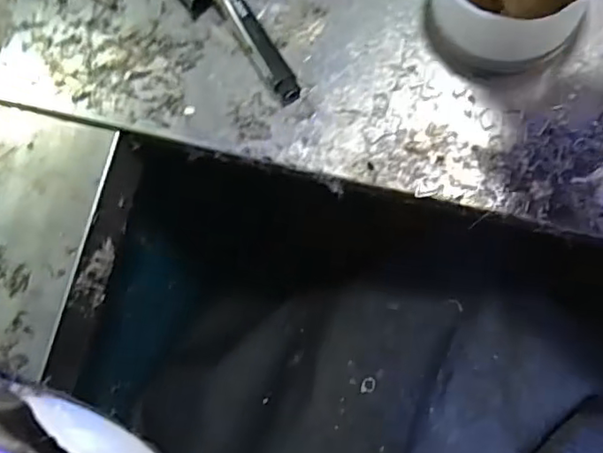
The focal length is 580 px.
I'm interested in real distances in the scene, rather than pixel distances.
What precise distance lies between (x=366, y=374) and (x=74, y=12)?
1.154ft

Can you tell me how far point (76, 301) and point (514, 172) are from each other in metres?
0.292

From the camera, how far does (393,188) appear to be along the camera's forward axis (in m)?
0.355

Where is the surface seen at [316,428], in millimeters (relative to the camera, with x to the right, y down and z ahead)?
(14, 175, 493)

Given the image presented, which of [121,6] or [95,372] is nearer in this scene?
[121,6]

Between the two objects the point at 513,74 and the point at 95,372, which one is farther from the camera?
the point at 95,372

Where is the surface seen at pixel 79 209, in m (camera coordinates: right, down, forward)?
(-0.143, -0.010, 0.398)

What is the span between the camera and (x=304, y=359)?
534mm

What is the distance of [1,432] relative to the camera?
23.0 centimetres

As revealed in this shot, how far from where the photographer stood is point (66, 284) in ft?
1.279

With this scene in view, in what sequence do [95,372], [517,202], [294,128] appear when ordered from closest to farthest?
[517,202]
[294,128]
[95,372]

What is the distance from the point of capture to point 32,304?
39.1cm

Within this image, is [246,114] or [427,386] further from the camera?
[427,386]

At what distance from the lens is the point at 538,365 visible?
1.386 feet

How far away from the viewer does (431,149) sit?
357mm

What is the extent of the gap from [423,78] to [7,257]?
0.963 feet

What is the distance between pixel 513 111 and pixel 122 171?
0.855 feet

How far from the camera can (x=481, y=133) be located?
353mm

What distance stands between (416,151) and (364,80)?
0.190 ft

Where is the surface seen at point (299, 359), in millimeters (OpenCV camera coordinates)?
(-1, 124, 536)

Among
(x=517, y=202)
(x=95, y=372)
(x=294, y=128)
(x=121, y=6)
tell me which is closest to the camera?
(x=517, y=202)

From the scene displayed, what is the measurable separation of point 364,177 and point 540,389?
0.689 feet

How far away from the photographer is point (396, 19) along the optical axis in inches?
14.87
